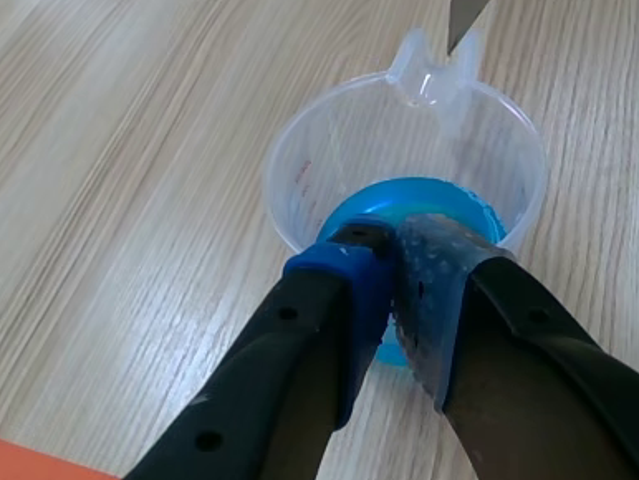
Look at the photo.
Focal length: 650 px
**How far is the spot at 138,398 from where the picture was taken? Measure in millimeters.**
About 279 mm

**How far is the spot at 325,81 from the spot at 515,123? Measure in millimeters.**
About 180 mm

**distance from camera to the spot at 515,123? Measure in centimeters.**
About 22.0 cm

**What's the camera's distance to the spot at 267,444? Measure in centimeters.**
About 6.7 cm

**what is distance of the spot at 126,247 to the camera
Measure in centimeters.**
About 33.0 cm

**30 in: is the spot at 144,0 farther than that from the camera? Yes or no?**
No

